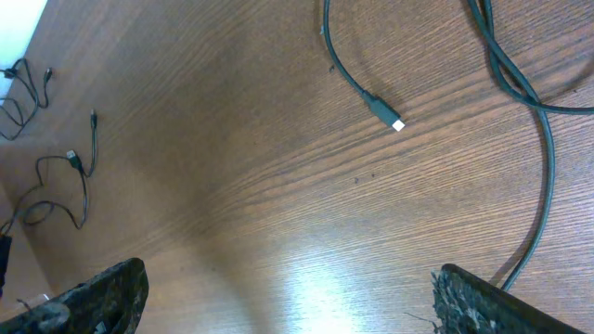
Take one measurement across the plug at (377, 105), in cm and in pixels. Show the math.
Actual size ≈ 4.1 cm
Edge pixels: (364, 93), (402, 128)
Size in the image = √((402 - 364)² + (128 - 93)²) = 52 px
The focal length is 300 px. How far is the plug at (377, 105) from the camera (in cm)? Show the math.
Distance = focal length × actual size / size in the image = 300 × 4.1 / 52 = 23.7 cm
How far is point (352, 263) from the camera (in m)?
0.285
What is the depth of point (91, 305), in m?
0.069
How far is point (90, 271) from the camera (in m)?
0.606
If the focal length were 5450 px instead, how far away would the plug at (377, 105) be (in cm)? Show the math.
Distance = focal length × actual size / size in the image = 5450 × 4.1 / 52 = 429.7 cm
